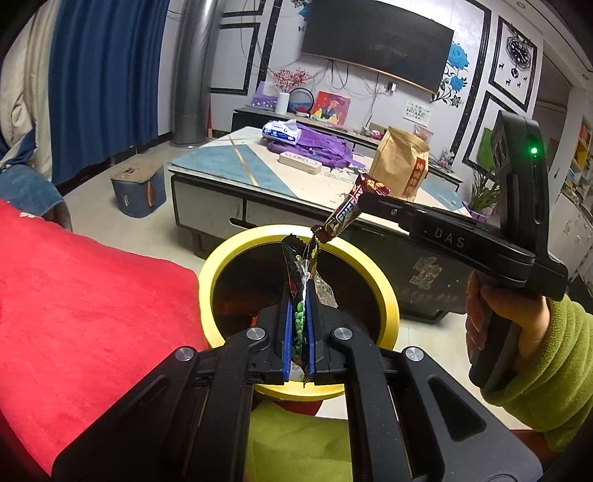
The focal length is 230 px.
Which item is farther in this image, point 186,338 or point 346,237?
point 346,237

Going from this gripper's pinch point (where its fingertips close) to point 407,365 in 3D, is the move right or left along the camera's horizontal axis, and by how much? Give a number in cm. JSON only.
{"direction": "right", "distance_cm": 3.6}

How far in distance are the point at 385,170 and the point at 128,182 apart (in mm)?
1181

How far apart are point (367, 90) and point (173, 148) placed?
6.225ft

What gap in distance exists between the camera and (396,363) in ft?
0.21

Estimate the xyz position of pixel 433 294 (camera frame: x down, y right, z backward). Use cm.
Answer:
(21.5, 50.7, -71.9)

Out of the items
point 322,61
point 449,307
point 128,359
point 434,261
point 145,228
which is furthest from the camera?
point 322,61

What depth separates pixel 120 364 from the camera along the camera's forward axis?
0.354ft

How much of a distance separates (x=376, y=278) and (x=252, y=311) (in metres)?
0.25

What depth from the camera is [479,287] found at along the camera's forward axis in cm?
12.6

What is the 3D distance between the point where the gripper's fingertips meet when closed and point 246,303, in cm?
31.3

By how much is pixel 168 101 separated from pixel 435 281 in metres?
2.57

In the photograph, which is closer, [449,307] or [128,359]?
[128,359]

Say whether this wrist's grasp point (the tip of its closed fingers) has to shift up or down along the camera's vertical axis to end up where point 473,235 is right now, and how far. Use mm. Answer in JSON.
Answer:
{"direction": "up", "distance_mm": 35}

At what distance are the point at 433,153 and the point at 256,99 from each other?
1.71 meters

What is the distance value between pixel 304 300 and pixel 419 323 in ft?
3.33

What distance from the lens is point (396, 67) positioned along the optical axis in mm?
1378

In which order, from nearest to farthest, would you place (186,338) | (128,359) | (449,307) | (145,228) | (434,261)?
(128,359)
(186,338)
(434,261)
(449,307)
(145,228)

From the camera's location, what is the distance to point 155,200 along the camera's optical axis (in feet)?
3.61

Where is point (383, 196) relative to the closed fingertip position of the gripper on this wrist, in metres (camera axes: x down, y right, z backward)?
(-0.068, 0.072, -0.048)

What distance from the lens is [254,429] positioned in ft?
0.75

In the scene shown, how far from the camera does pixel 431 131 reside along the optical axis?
1627 millimetres

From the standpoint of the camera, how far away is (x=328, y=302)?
0.10 meters

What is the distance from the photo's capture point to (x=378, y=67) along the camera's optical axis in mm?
1425

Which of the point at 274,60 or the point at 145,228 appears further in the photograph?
the point at 274,60

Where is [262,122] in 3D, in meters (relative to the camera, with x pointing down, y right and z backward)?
(-0.891, -0.270, -1.630)

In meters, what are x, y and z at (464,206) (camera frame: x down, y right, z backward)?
(-0.156, 0.888, -0.964)
